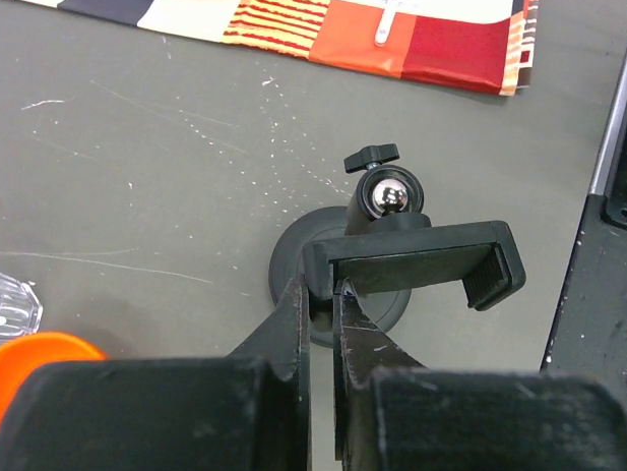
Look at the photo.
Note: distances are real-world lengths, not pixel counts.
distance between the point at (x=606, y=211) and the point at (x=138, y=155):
16.3 inches
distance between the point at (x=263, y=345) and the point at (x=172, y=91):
14.5 inches
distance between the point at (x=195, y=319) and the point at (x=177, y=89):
8.9 inches
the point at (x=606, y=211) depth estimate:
12.8 inches
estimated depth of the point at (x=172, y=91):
15.4 inches
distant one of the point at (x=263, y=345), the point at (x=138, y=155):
the point at (x=138, y=155)
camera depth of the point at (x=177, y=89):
15.4 inches
